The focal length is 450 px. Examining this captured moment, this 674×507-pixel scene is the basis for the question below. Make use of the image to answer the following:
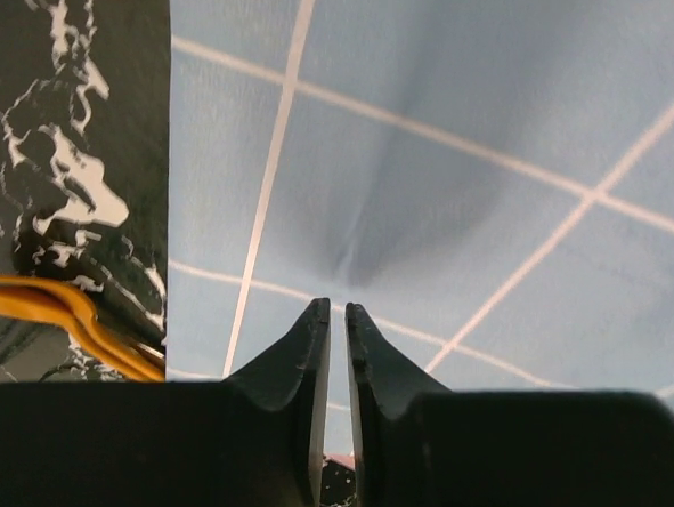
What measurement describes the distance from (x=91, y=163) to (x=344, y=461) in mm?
233

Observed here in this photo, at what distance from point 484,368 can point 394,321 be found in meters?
0.045

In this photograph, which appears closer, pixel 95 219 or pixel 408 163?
pixel 408 163

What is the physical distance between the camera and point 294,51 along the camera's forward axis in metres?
0.103

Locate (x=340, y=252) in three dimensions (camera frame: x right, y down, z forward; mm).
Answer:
(1, 0, 148)

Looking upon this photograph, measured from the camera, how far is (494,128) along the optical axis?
107mm

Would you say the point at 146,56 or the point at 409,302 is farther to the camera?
the point at 409,302

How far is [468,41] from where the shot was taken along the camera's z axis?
94 mm

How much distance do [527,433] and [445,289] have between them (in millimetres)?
122

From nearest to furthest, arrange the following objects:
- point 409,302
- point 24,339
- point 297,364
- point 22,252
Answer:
point 297,364
point 409,302
point 22,252
point 24,339

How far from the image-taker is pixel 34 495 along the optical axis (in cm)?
2.9

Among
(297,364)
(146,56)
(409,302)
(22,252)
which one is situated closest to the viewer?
(297,364)

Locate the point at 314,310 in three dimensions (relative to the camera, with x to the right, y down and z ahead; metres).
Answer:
(-0.007, 0.017, 0.136)

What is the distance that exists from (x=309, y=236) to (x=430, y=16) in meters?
0.075

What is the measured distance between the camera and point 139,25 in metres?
0.107

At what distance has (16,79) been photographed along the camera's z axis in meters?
0.126

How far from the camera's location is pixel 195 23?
0.338 feet

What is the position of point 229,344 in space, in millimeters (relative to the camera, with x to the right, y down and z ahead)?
(-49, 42, 205)

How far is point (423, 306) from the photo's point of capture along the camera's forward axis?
0.160 m

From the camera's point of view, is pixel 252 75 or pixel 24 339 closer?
pixel 252 75

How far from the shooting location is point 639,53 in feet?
0.291

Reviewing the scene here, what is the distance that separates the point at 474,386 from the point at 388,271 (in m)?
0.079

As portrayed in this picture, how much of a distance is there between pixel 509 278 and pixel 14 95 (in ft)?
0.523
